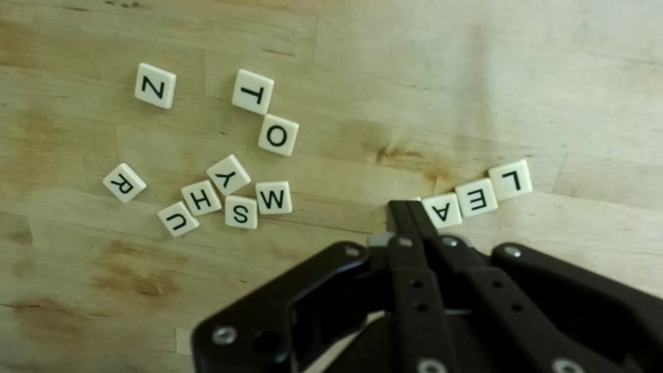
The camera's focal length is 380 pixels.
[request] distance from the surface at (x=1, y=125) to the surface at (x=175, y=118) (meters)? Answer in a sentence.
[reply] The segment joining the surface at (x=1, y=125) and the surface at (x=175, y=118) has a length of 0.106 m.
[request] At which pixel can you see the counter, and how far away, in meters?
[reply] (x=336, y=99), 0.196 m
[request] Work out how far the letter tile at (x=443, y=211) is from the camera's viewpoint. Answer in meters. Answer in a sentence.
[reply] The depth at the letter tile at (x=443, y=211) is 0.210 m.
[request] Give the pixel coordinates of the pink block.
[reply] The camera can't see the pink block from here.
